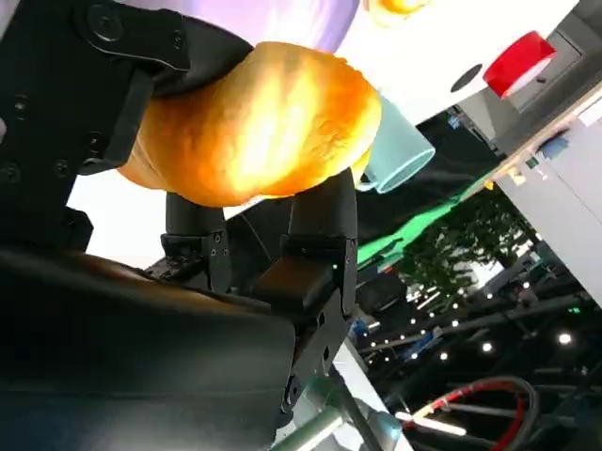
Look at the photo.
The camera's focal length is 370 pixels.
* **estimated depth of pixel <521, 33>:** 21 inches
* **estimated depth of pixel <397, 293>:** 132 inches
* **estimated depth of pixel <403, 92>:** 19 inches
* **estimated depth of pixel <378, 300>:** 132 inches
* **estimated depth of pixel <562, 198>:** 82 inches
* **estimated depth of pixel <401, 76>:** 17 inches
